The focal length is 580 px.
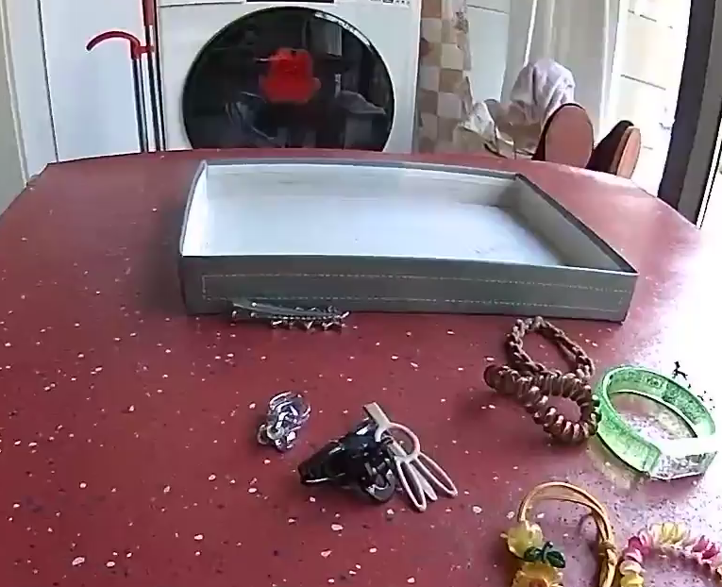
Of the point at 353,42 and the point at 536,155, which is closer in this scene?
the point at 536,155

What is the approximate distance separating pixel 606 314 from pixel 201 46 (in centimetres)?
112.9

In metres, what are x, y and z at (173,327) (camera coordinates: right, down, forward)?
(-0.103, 0.017, 0.309)

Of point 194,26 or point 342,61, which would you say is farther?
point 342,61

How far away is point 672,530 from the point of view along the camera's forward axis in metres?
0.202

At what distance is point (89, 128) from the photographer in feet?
4.071

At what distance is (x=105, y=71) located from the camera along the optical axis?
1.191m

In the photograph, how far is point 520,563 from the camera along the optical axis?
0.193 meters

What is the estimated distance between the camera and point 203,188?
46.4 cm

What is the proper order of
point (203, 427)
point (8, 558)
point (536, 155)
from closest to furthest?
point (8, 558), point (203, 427), point (536, 155)

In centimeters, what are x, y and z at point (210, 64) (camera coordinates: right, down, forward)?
(-31.1, -53.4, 122.9)

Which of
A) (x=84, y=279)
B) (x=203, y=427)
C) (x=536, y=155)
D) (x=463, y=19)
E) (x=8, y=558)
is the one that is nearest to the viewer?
(x=8, y=558)

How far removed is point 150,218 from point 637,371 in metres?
0.372

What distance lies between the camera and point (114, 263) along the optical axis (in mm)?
378

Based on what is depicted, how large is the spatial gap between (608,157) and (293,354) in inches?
39.27

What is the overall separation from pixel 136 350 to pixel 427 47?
1.332 meters

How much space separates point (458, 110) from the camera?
4.867ft

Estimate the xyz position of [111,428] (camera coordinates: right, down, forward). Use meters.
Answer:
(-0.108, 0.057, 0.233)

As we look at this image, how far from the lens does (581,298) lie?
358 mm

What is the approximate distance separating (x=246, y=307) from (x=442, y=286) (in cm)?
11.2

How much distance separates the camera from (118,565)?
0.171m

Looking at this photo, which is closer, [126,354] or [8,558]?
[8,558]

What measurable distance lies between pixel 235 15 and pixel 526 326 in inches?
44.31
